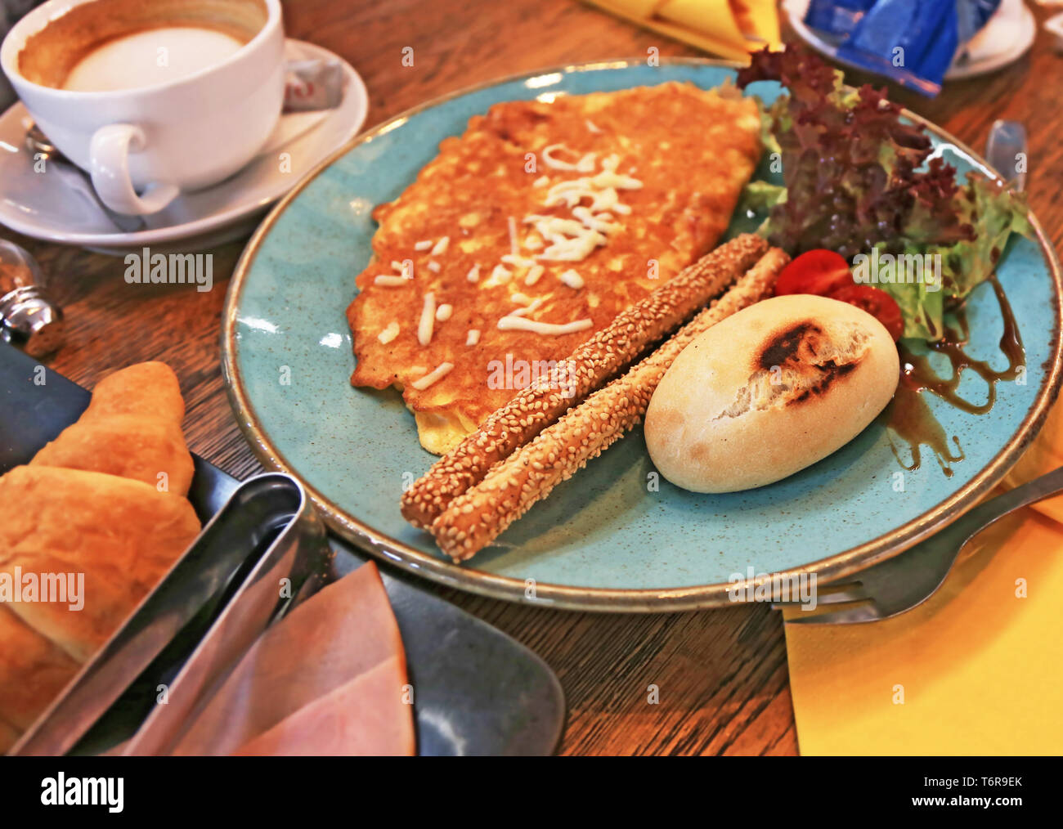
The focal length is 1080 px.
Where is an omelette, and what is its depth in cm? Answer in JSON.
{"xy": [541, 241], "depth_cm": 41.8}
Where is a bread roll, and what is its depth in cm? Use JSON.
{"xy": [769, 392], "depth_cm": 34.1}
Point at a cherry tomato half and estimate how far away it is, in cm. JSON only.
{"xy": [814, 275], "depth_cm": 39.5}
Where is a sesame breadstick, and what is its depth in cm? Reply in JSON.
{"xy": [577, 378], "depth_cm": 36.1}
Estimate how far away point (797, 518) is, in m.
0.334
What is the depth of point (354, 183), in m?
0.450
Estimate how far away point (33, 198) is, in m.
0.447
